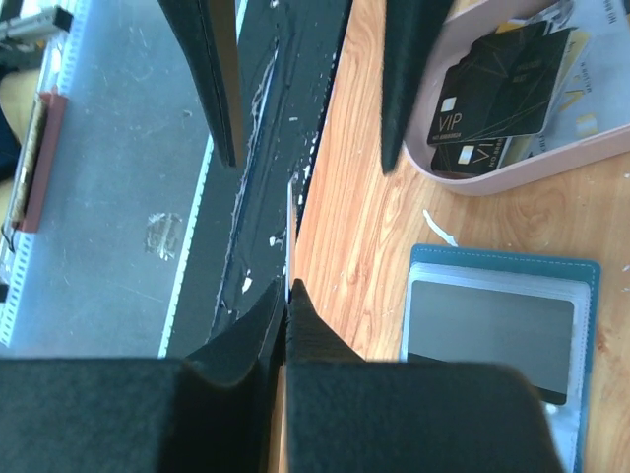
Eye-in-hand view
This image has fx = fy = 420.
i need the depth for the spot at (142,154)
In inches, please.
18.7 in
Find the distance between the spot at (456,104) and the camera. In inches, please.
10.5 in
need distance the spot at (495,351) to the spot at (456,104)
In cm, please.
14.9 cm
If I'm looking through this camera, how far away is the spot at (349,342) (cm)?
30.2 cm
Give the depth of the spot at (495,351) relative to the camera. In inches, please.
9.2 in
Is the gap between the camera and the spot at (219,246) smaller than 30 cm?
no
